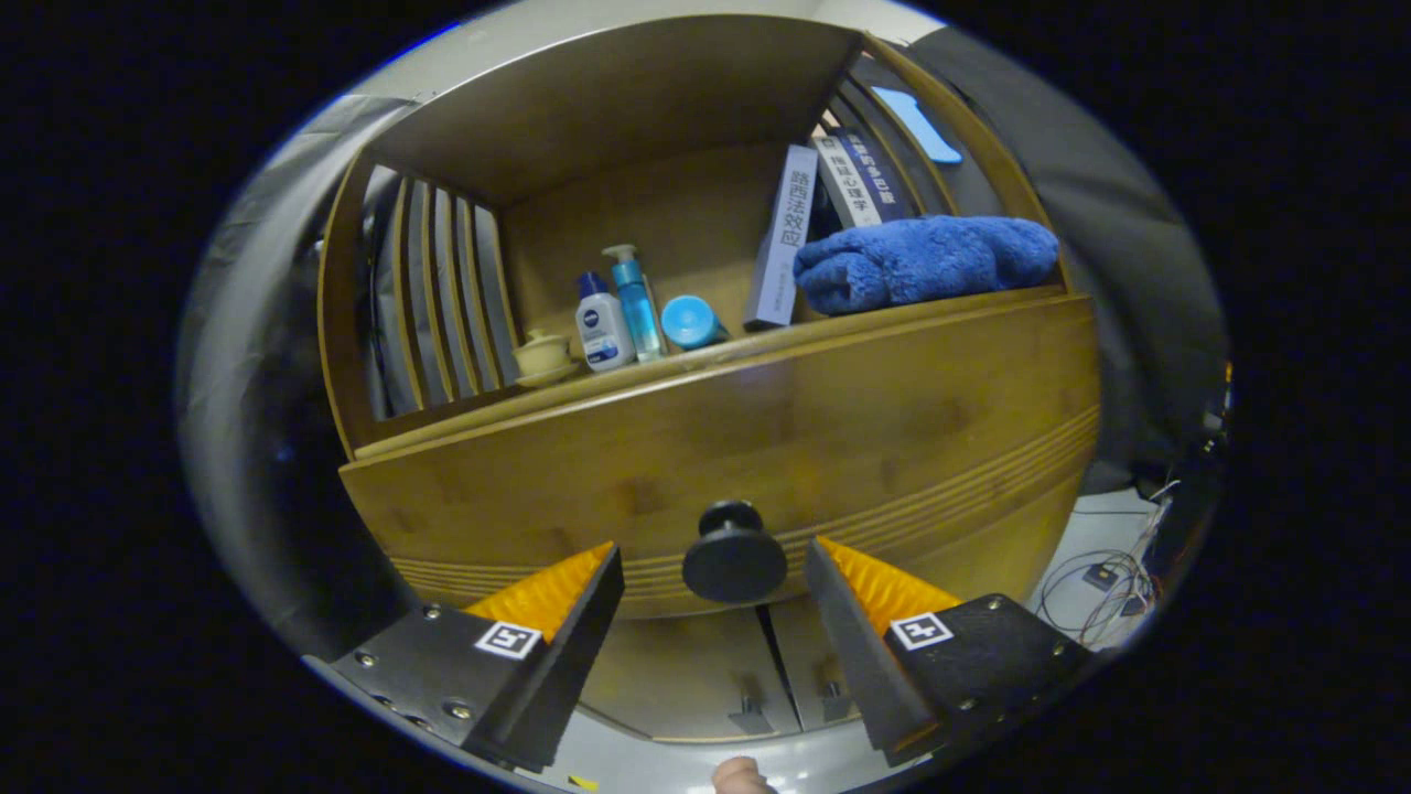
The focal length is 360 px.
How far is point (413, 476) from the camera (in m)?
0.152
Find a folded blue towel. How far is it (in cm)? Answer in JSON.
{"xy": [921, 263], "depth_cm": 15.2}
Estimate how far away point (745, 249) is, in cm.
49.1
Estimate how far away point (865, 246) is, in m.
0.166
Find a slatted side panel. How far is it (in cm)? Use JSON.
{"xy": [441, 298], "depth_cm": 31.6}
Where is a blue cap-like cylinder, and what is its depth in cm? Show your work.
Pixel: (690, 322)
Edge pixels: (664, 330), (714, 314)
Span in pixels = sqrt((714 - 664)^2 + (330 - 314)^2) = 52 px
Physical span: about 3.2 cm
Depth = focal length * physical span / span in pixels = 360 * 3.2 / 52 = 22.2 cm
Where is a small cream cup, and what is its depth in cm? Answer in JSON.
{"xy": [541, 356], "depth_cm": 41.8}
